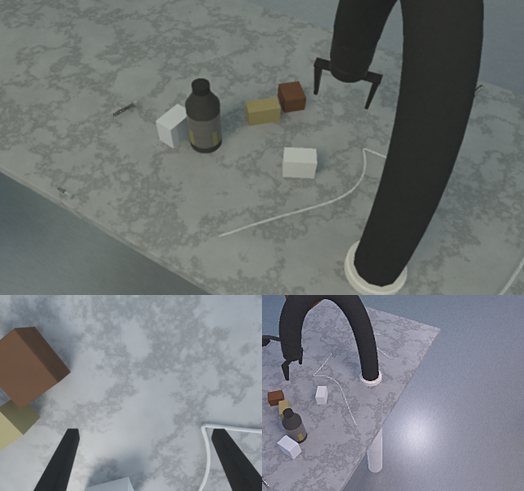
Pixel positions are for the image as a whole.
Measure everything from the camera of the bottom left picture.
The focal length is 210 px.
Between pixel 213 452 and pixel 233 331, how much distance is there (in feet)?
0.426

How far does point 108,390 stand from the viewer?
20.5 cm

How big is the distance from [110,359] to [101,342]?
0.057 ft

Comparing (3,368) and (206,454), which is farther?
(206,454)

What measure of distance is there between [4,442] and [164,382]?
15.7 centimetres

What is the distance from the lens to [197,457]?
0.231 m

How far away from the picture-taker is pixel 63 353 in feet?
0.633

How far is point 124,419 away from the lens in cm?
21.6

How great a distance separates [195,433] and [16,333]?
191 mm

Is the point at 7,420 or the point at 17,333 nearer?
the point at 17,333

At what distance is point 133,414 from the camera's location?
21.4cm

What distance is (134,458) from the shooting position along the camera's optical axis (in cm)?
23.2

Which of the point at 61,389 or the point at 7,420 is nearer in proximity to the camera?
the point at 7,420

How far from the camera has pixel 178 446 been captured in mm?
226

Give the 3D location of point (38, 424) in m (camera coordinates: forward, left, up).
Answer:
(0.218, 0.098, -0.033)

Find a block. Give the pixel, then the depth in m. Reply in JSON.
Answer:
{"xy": [28, 365], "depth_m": 0.161}

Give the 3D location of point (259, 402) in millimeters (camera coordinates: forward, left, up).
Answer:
(208, -130, -10)

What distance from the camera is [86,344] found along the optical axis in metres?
0.190
